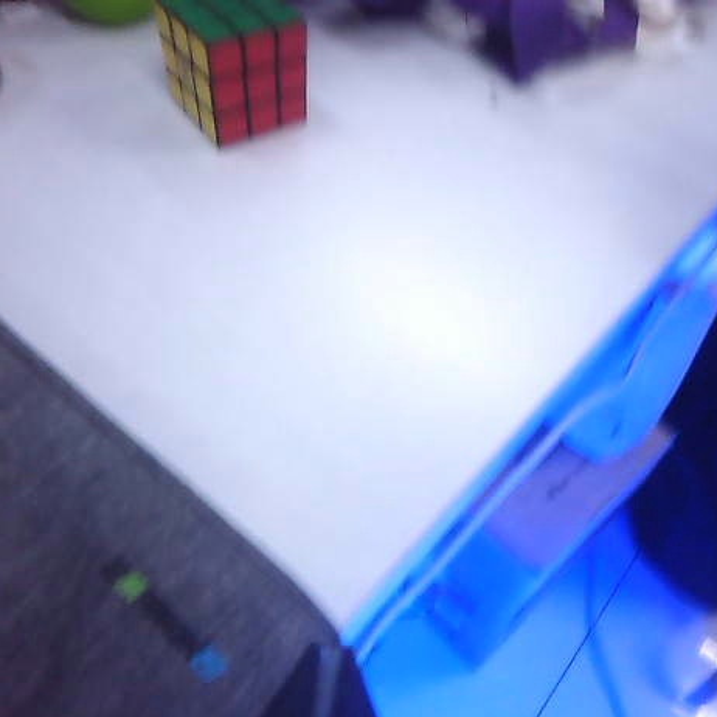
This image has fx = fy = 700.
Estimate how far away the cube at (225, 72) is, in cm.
38.1
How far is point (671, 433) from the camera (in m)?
0.807
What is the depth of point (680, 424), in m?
0.833
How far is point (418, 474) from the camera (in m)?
0.274
